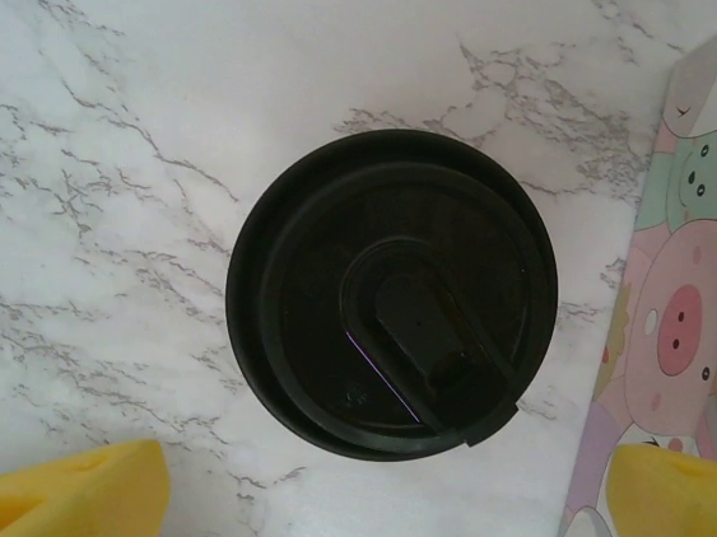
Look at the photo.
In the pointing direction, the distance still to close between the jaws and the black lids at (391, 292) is 3.7 cm.
